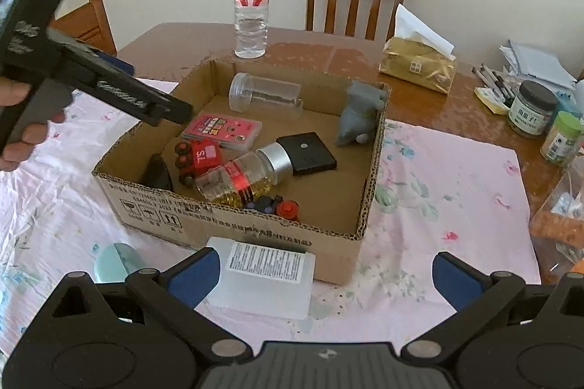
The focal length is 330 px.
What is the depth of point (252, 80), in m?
0.404
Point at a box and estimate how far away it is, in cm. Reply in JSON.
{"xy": [334, 201], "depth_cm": 33.2}
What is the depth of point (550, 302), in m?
0.065
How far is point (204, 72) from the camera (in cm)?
41.7
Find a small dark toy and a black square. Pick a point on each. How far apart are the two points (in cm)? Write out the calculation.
Small dark toy: at (366, 100), depth ≈ 35.3 cm
Black square: at (310, 157), depth ≈ 36.0 cm
Gap in the image plane ≈ 8.7 cm
Depth gap = 36.0 - 35.3 = 0.7 cm
Total distance = sqrt(gap in the image plane^2 + depth gap^2) = sqrt(8.7^2 + 0.7^2) = 8.7 cm
